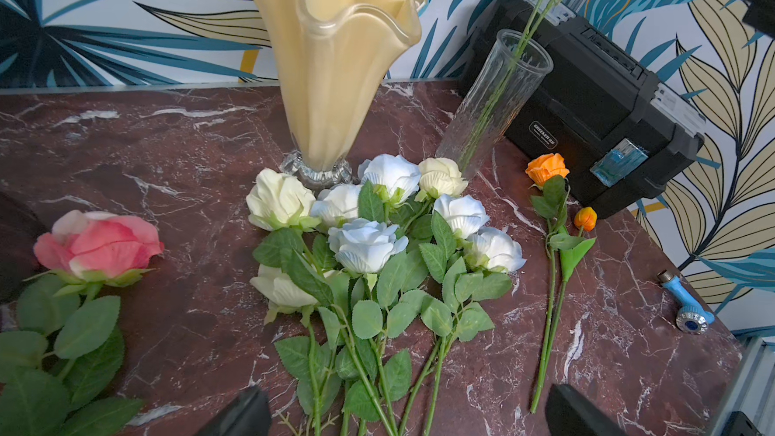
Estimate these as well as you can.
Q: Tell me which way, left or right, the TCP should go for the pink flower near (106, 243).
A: Left
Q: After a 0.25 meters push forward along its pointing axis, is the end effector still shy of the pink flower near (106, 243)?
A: No
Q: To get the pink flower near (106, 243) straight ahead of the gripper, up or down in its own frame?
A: Down
